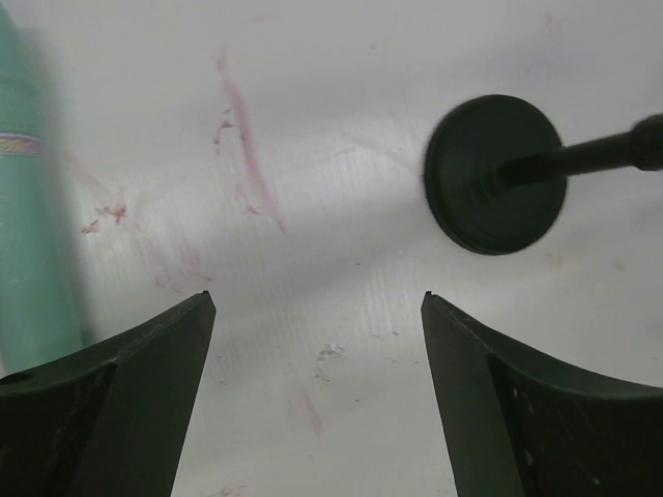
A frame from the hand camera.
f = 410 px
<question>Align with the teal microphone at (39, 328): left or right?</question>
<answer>left</answer>
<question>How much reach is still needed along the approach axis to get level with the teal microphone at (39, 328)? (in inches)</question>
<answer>about 0.5in</answer>
